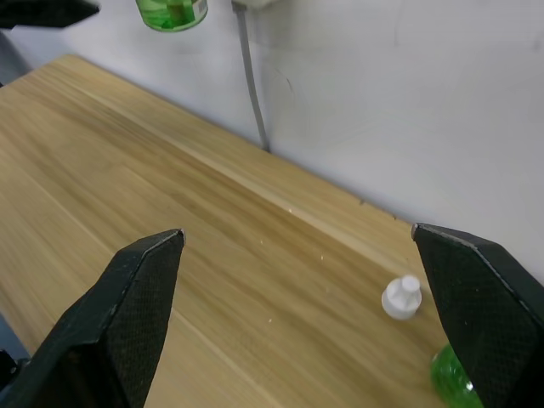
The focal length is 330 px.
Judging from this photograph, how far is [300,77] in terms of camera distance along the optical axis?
307mm

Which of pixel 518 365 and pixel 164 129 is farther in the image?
pixel 164 129

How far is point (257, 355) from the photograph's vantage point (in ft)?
0.80

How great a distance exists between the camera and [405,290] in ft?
0.83

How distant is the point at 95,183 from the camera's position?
1.185 feet

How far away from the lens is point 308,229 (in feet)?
1.00

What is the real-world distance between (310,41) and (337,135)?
0.09 meters

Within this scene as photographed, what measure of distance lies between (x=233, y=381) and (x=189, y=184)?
0.640ft

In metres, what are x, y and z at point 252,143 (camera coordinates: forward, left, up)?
(0.417, 0.025, 0.078)

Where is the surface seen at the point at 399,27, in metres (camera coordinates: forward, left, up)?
(0.218, -0.085, 0.119)

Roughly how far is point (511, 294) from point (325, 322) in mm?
204

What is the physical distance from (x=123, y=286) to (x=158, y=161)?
0.33 meters

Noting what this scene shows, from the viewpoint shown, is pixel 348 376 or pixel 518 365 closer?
pixel 518 365

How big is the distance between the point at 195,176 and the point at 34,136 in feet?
0.81

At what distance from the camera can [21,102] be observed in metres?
0.48

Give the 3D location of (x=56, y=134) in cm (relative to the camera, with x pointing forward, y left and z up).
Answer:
(42.4, 27.8, 9.2)

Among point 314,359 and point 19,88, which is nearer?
point 314,359

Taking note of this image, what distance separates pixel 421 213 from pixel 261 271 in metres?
0.17

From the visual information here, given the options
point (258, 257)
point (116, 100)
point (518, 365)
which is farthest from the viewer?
point (116, 100)

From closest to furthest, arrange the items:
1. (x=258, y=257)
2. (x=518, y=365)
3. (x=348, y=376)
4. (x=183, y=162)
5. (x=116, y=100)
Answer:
(x=518, y=365) < (x=348, y=376) < (x=258, y=257) < (x=183, y=162) < (x=116, y=100)

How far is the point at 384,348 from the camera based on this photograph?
0.786 ft

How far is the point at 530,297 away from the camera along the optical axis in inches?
2.38

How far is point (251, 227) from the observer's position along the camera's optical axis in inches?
12.20
